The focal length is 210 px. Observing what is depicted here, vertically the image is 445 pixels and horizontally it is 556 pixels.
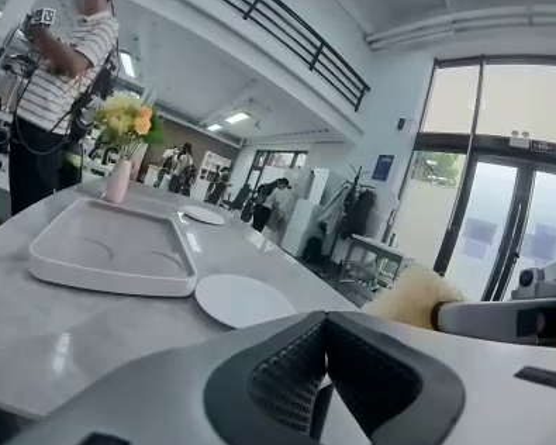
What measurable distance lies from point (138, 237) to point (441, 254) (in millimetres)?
3081

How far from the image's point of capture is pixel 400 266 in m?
1.813

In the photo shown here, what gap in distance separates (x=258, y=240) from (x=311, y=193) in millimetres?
3107

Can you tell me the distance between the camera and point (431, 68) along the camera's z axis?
8.418 ft

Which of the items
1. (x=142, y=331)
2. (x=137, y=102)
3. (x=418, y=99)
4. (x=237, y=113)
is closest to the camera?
(x=142, y=331)

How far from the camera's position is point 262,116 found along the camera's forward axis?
14.179 ft

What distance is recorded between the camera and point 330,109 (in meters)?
3.070

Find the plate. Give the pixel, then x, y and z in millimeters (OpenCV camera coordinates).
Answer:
(244, 300), at (-54, 120, 325)

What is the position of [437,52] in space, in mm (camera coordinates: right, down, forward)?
(2682, -3055, 2428)

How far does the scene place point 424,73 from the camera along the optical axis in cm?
257.4

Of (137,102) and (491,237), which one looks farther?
(491,237)

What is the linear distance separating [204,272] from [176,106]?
6199 millimetres

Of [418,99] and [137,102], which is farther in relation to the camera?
[418,99]

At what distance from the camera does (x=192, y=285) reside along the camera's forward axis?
11.37 inches

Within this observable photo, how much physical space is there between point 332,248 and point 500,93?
3.525m

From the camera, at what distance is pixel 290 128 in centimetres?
456.7

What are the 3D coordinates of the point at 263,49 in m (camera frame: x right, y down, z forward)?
(-0.263, -2.109, 2.198)

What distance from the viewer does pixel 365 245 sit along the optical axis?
2155 mm
